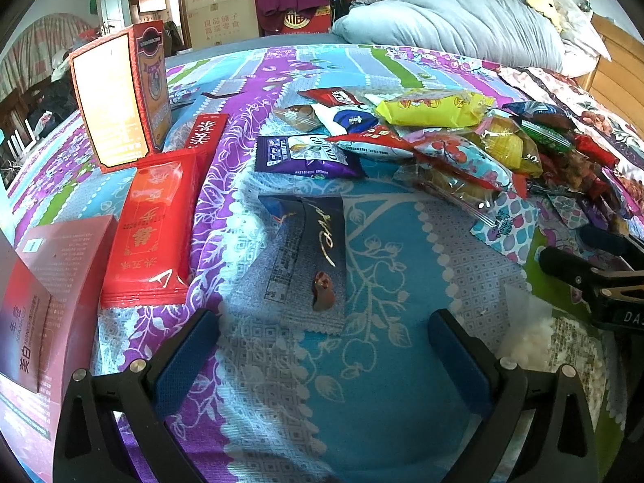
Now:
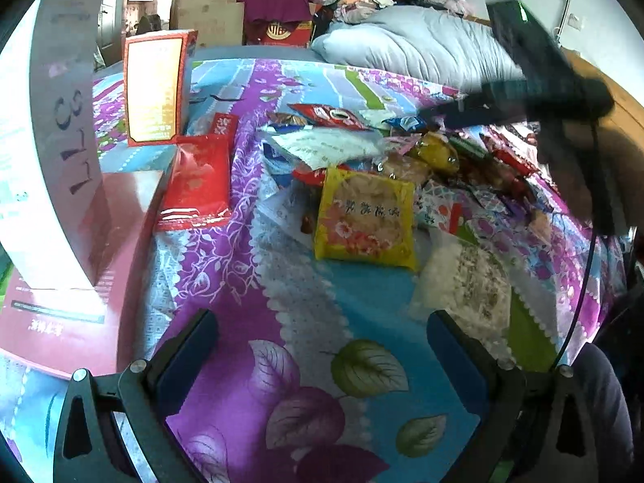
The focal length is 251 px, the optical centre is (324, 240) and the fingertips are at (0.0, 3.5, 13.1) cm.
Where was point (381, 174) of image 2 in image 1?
[432, 186]
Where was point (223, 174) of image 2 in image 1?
[179, 216]
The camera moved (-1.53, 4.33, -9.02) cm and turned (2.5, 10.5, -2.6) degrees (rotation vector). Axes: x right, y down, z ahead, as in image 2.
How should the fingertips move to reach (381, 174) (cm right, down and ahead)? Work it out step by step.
Same point in image 1: (432, 186)
Lens distortion: small
With the camera's turn undone = (432, 186) rotated by (-2.5, -10.5, 2.6) degrees = (382, 204)
Parallax in y = 204 − 174 = 30 px
Pixels from centre = 204 − 240 = -36 px
Depth = (focal length × move down − pixels from centre × move ahead) ÷ parallax = (251 × 4.33 − (-36) × (-9.02)) ÷ 30 = (1086.83 − 324.72) ÷ 30 = 762.11 ÷ 30 = 25.4 cm
Right of the camera ≈ 6.0 cm
Down from the camera ≈ -6.9 cm
From the fingertips = (right, down, depth) − fingertips = (6.0, -6.9, 25.4) − (0.0, 3.5, 13.1) = (6.0, -10.4, 12.3) cm
Between the fingers? no
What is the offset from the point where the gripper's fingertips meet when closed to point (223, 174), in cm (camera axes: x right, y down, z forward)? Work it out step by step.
Same point in image 1: (179, 216)
Lens distortion: significant, but it mostly cancels in the depth
With the camera's turn undone = (179, 216) rotated by (-2.5, -10.5, 2.6) degrees = (112, 216)
Parallax in x = 112 − 223 = -111 px
Pixels from centre = 112 − 324 = -212 px
Depth = (focal length × move right − pixels from centre × move ahead) ÷ parallax = (251 × (-1.53) − (-212) × (-9.02)) ÷ (-111) = (-384.03 − 1912.24) ÷ (-111) = -2296.27 ÷ (-111) = 20.7 cm
Right of the camera ≈ -9.1 cm
Down from the camera ≈ -5.9 cm
From the fingertips = (right, down, depth) − fingertips = (-9.1, -5.9, 20.7) − (0.0, 3.5, 13.1) = (-9.1, -9.4, 7.6) cm
Between the fingers? no
